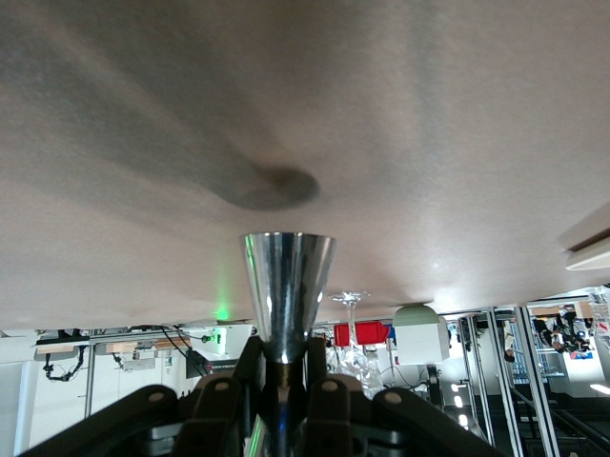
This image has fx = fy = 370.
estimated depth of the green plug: not visible
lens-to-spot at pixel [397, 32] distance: 7.4 centimeters
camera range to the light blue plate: light blue plate not found
